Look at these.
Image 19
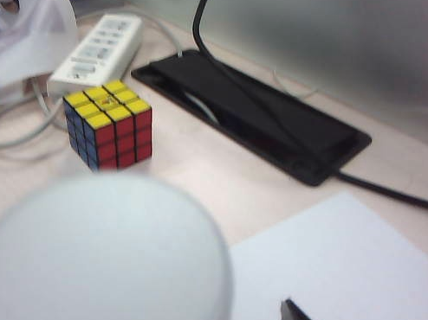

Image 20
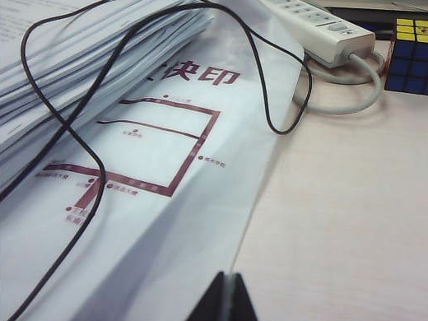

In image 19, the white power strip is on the left.
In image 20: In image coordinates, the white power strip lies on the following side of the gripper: right.
